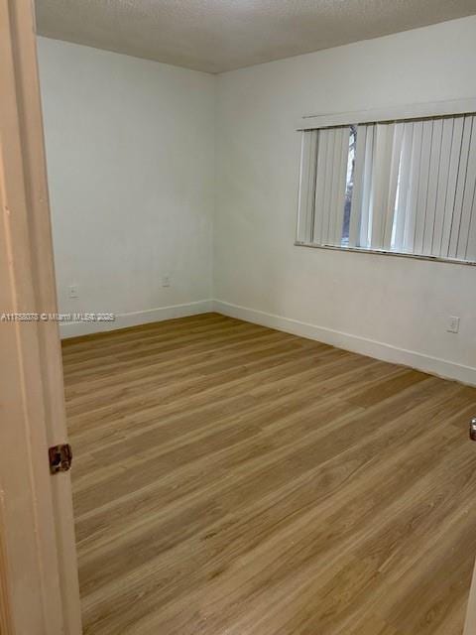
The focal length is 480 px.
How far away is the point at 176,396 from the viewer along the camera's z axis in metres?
3.25

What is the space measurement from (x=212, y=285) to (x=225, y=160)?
4.52 feet

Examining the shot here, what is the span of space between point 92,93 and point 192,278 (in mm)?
2043

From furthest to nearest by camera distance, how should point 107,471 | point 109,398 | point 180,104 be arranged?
point 180,104 > point 109,398 > point 107,471

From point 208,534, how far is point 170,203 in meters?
3.65

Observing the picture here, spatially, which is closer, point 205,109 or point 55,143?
point 55,143

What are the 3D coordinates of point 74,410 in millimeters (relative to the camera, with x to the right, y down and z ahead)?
(-1022, 581, 2996)

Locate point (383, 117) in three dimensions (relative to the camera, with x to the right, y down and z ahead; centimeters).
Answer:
(112, -154, 368)

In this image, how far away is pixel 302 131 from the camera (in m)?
4.28

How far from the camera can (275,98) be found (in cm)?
448

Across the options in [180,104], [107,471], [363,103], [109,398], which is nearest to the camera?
[107,471]

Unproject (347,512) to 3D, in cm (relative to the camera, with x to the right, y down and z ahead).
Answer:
(48, 86, 211)

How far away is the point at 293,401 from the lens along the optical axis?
321 centimetres

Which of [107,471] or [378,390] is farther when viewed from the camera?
[378,390]

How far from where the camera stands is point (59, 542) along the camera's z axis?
85 centimetres

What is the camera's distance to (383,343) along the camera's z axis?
4.02 metres

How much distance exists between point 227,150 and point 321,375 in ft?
8.86

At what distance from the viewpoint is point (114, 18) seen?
3.39 metres

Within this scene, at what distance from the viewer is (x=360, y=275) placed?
4082mm

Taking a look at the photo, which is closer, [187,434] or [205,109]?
[187,434]

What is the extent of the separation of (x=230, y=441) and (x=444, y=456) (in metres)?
1.16

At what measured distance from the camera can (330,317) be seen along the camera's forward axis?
4.39 metres

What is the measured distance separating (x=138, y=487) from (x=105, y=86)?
355cm
